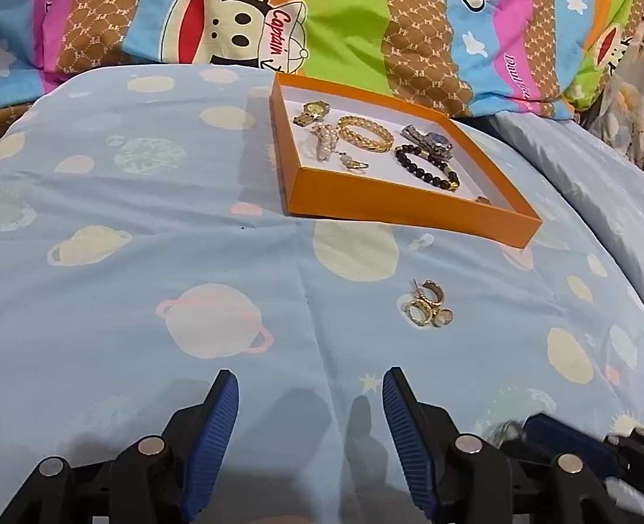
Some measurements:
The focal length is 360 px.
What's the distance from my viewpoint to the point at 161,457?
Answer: 6.8 cm
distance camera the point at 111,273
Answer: 15.1 cm
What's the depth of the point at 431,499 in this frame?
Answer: 6.4 cm
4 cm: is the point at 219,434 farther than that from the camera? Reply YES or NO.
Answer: YES
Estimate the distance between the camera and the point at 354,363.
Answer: 15.7 cm
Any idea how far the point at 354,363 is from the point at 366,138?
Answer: 22.3 cm
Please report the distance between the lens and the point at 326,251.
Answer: 19.3 cm
